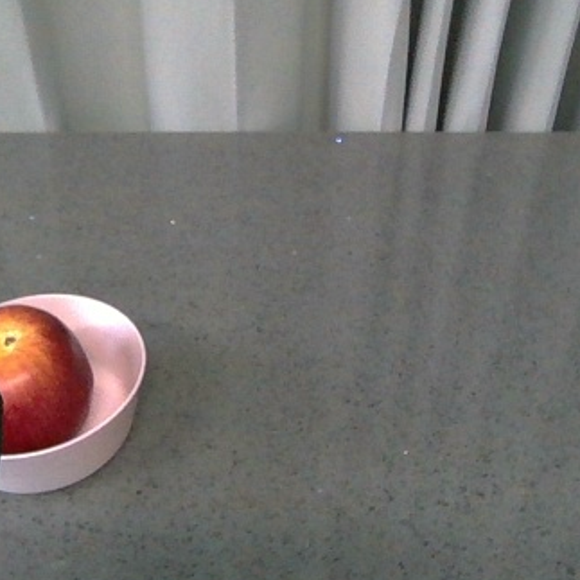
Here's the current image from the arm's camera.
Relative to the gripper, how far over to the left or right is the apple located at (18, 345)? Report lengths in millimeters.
117 mm to the left
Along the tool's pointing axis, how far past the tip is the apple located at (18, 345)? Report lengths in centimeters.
20.3 cm
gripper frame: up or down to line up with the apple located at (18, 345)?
down
